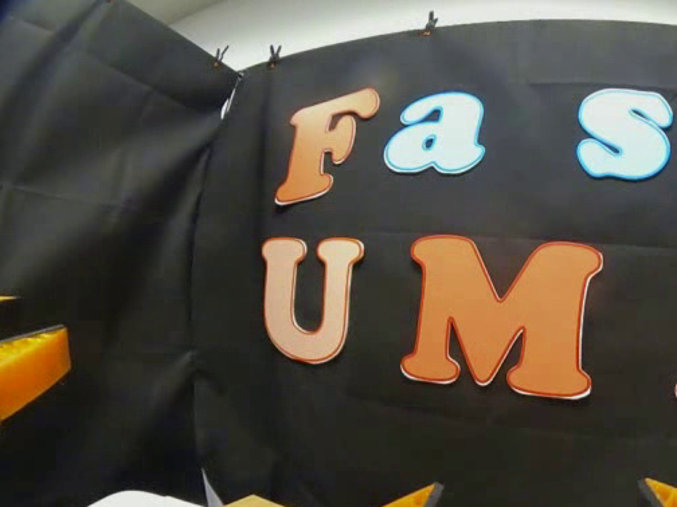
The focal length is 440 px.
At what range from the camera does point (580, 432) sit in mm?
601

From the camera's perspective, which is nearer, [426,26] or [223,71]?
[426,26]

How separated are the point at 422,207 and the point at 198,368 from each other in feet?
2.656

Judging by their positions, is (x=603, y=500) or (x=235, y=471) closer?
(x=603, y=500)

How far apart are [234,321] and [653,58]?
1.237 metres

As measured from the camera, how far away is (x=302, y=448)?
3.060 feet

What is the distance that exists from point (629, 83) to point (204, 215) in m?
1.098

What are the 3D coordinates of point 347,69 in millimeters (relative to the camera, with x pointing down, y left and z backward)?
(-543, 26, -1054)

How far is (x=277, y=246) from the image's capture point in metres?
1.055

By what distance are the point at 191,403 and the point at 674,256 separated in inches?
50.96

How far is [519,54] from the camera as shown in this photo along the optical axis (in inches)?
32.96

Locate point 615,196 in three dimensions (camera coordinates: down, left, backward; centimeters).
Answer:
(-13.2, -49.0, -65.7)

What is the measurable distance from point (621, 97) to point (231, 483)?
1.499 meters

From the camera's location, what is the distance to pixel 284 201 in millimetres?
1069

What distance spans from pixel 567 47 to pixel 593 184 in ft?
1.355

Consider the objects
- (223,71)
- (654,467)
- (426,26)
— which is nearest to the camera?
(654,467)

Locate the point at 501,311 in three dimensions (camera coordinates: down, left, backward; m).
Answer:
(0.120, -0.292, -0.725)

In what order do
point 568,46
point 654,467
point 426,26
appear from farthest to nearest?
1. point 426,26
2. point 568,46
3. point 654,467

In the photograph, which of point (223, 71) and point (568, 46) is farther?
point (223, 71)

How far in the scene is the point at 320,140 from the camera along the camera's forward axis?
3.441 ft

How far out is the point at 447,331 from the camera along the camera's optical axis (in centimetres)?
77.6

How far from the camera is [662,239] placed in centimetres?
59.3

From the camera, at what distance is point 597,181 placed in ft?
2.238
